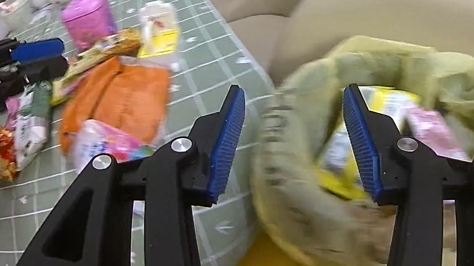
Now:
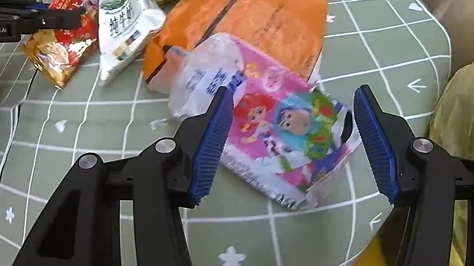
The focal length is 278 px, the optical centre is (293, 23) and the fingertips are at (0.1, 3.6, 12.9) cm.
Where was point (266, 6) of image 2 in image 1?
[123, 92]
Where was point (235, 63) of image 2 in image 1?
[100, 137]
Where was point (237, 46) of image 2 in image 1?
[100, 126]
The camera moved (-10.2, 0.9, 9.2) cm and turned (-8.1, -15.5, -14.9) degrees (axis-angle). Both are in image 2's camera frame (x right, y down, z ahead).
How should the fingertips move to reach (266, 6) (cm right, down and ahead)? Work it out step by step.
In image 1: (123, 92)
Lens distortion: too large to triangulate
Estimated depth ≈ 22.8 cm
Right of the camera = (x - centre x) × depth / focal length = (266 - 293) × 22.8 / 278 = -2.2 cm
Down from the camera = (y - centre y) × depth / focal length = (6 - 23) × 22.8 / 278 = -1.4 cm
From the fingertips = (right, down, depth) - fingertips = (-2.2, -1.4, 22.8) - (0.1, 3.6, 12.9) = (-2.3, -5.0, 9.9) cm
Between the fingers? no
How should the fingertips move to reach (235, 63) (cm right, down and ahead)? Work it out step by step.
In image 1: (100, 137)
Lens distortion: too large to triangulate
Estimated depth ≈ 15.6 cm
Right of the camera = (x - centre x) × depth / focal length = (235 - 293) × 15.6 / 278 = -3.3 cm
Down from the camera = (y - centre y) × depth / focal length = (63 - 23) × 15.6 / 278 = 2.2 cm
From the fingertips = (right, down, depth) - fingertips = (-3.3, 2.2, 15.6) - (0.1, 3.6, 12.9) = (-3.4, -1.4, 2.7) cm
Between the fingers? no
